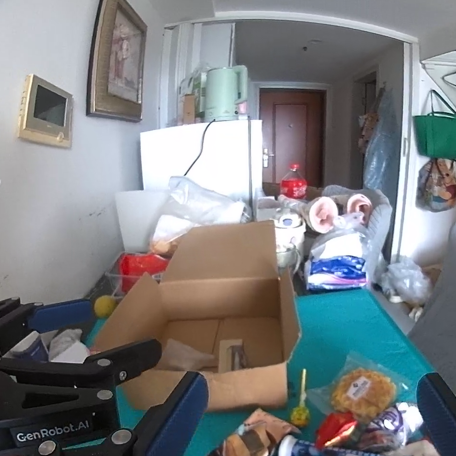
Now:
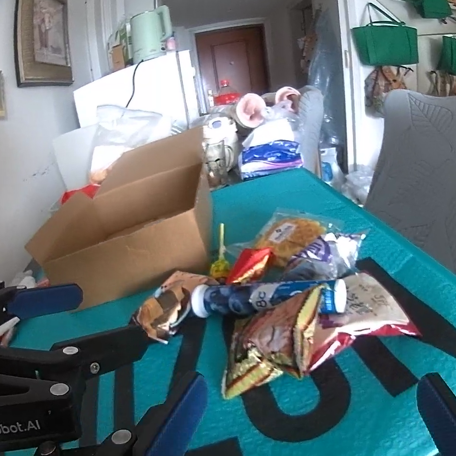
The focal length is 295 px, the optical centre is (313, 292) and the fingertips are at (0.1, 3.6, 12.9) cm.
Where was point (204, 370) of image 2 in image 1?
out of view
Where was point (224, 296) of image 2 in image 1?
out of view
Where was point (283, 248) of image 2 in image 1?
[359, 406]
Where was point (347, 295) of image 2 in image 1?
out of view
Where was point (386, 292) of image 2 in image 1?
out of view
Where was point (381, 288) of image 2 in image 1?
out of view
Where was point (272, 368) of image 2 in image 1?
out of view
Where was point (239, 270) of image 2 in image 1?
[326, 432]
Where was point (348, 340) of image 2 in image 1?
out of view
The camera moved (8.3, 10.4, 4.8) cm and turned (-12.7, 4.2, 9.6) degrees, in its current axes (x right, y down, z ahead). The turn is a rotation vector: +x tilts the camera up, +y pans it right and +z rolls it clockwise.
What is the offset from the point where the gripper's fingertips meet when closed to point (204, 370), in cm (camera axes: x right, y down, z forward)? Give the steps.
Match in image 1: out of view, so can't triangulate
Depth by eye ≈ 23.9 cm
Right of the camera ≈ -9.5 cm
Down from the camera ≈ 6.8 cm
From the fingertips = (right, down, depth) - fingertips = (-9.5, 6.8, 23.9) - (0.1, 3.6, 12.9) = (-9.6, 3.2, 11.0) cm
Between the fingers? no
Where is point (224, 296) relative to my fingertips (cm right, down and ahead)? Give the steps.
Match in image 1: out of view, so can't triangulate
Depth by eye ≈ 26.2 cm
Right of the camera ≈ -8.1 cm
Down from the camera ≈ 0.4 cm
From the fingertips = (right, down, depth) - fingertips = (-8.1, 0.4, 26.2) - (0.1, 3.6, 12.9) = (-8.2, -3.2, 13.3) cm
Between the fingers? no
